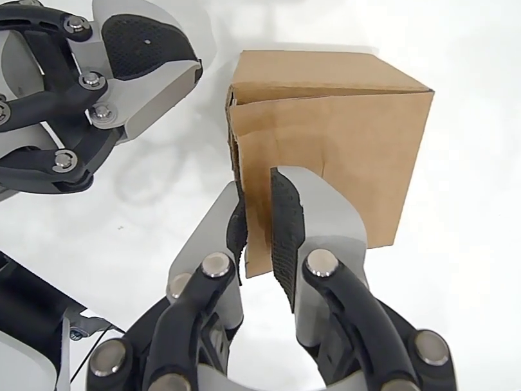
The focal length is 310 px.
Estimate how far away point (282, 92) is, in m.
0.123
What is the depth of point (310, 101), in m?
0.118
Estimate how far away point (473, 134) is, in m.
0.213
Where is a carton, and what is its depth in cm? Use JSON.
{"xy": [342, 137], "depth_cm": 12.3}
